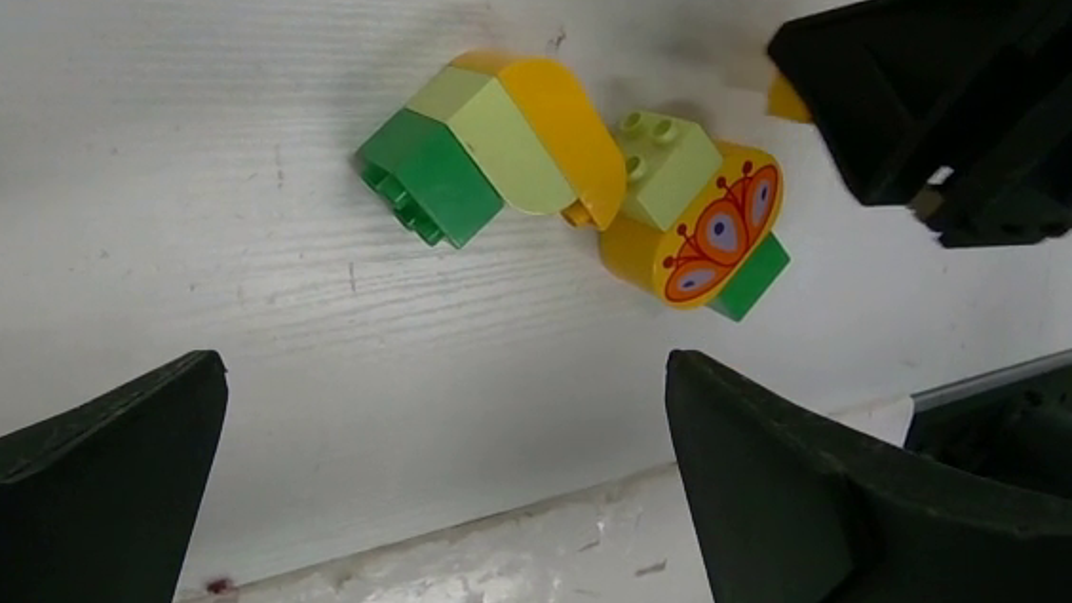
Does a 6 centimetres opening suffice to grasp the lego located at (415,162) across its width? yes
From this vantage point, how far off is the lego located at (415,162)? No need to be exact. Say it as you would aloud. twenty centimetres
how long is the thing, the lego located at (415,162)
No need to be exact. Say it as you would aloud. four centimetres
